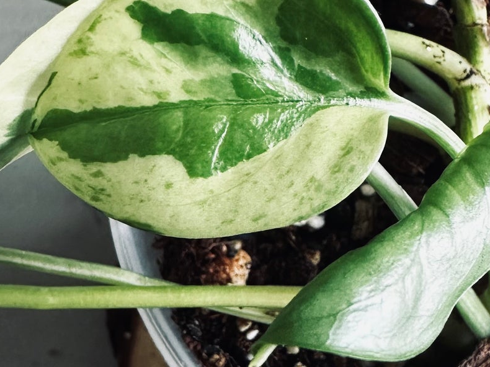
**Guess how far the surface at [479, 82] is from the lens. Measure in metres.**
0.257 metres or so.

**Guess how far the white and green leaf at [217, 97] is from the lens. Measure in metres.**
0.222 metres or so.

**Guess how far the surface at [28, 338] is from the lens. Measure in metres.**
0.362 metres or so.

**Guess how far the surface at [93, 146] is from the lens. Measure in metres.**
0.221 metres or so.

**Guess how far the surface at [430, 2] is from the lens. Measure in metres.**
0.283 metres or so.

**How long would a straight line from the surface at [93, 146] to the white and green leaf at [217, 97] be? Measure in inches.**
That's roughly 0.8 inches.

